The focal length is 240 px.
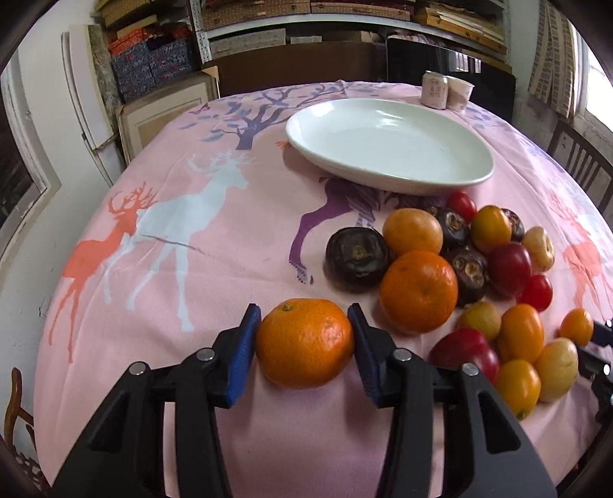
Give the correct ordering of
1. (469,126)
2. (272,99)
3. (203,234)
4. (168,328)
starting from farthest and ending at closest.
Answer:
(272,99) > (469,126) > (203,234) > (168,328)

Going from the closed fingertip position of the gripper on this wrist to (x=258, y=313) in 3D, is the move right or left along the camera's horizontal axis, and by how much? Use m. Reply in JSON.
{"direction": "left", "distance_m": 0.022}

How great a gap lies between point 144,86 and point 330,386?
63.47 inches

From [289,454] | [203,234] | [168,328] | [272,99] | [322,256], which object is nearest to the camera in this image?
[289,454]

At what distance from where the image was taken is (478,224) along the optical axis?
14.4 cm

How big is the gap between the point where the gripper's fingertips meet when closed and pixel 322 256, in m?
0.049

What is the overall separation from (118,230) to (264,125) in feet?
0.886

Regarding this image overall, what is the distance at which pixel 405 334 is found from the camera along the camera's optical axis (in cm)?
12.2

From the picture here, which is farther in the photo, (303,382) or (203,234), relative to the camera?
(203,234)

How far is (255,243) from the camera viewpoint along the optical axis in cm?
17.8

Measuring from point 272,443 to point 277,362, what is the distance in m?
0.048

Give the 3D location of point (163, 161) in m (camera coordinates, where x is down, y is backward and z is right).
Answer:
(-0.139, -0.296, -0.215)

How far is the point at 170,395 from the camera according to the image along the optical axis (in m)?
0.062

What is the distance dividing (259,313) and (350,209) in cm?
12.1

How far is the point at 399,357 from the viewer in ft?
0.243

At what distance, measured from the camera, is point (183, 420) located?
0.150 ft

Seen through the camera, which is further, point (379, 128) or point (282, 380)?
point (379, 128)

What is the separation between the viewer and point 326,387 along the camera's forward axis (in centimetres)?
10.8

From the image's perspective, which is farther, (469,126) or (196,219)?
(469,126)

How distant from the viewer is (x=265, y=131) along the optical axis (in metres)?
0.324

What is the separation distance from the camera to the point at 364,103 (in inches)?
12.40

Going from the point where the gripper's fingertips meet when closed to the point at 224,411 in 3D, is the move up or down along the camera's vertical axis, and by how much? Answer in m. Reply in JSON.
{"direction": "down", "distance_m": 0.050}

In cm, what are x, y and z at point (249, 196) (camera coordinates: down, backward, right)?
(-5.3, -21.4, -5.0)

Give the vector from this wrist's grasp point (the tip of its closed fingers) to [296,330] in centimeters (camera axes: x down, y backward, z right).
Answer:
(-0.3, 3.6, -0.3)

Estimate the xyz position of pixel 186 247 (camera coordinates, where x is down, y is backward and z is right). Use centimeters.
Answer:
(-0.4, -17.7, -9.6)

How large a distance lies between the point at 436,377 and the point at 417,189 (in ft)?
0.480

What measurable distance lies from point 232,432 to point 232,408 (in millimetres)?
14
